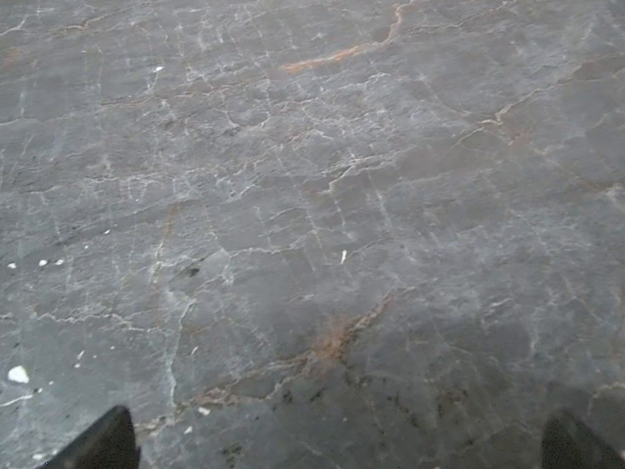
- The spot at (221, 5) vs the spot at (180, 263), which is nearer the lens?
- the spot at (180, 263)
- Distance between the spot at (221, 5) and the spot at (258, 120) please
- 12.4 cm
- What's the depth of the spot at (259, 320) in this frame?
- 17.5 cm
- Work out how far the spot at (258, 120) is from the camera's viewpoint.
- 23.5 cm
